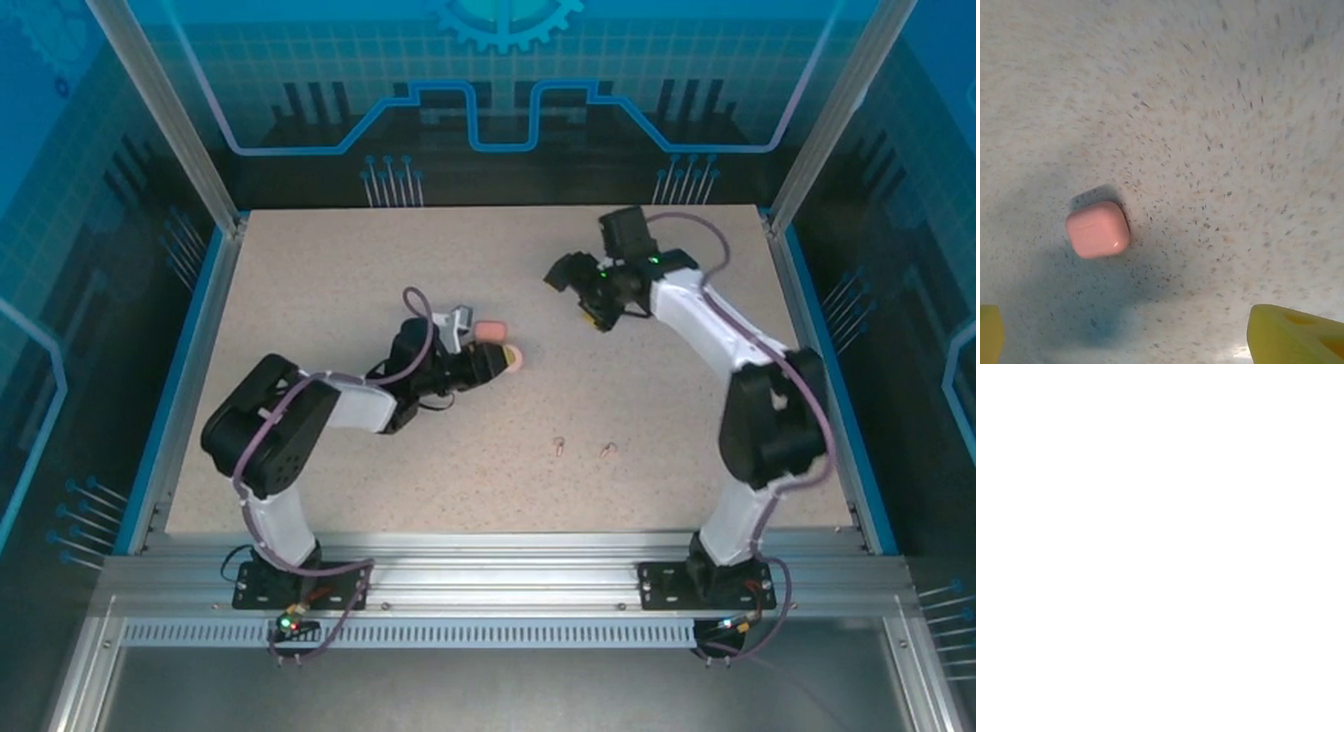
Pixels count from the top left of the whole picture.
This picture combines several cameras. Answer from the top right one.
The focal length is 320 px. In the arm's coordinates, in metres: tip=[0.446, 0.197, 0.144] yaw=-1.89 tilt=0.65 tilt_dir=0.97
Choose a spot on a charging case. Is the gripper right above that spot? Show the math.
Charging case: pixel (1098, 230)
Where the gripper would land: (1254, 204)
Error right in the image ≈ -0.110 m
Error up in the image ≈ -0.035 m
Image right, in the arm's axes = (cos(yaw), sin(yaw)) = (cos(-1.89), sin(-1.89)) = (-0.314, -0.949)
Image up, in the arm's axes = (-sin(yaw), cos(yaw)) = (0.949, -0.314)
Move = error right × image right + error up × image up = -0.110 × (-0.314, -0.949) + (-0.035) × (0.949, -0.314) = (0.001, 0.115) m
Target = tip + move = (0.446, 0.197) + (0.001, 0.115) = (0.447, 0.312) m
Distance to move = √(0.001² + 0.115²) = 0.115 m
Lined up (within 0.02 m)? 0.115 ≥ 0.02, so no
